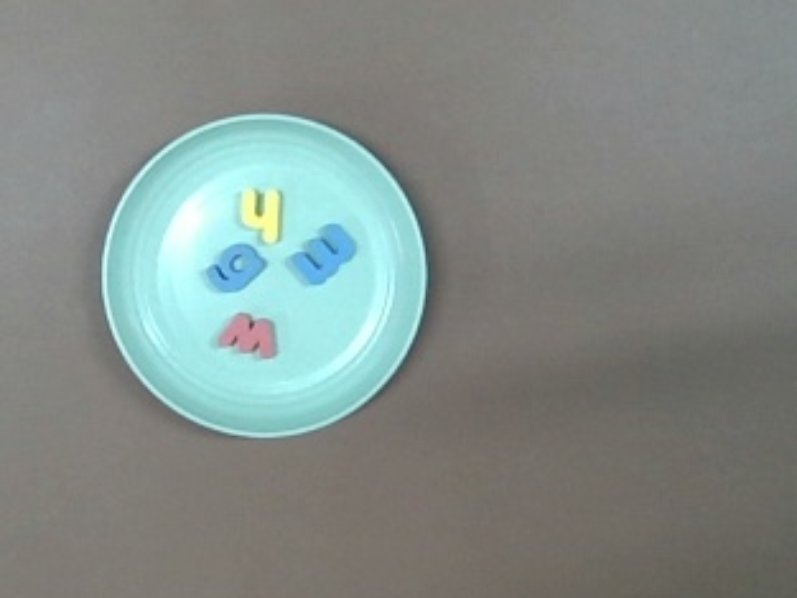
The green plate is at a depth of 63.0 cm.
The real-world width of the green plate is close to 20.1 cm.
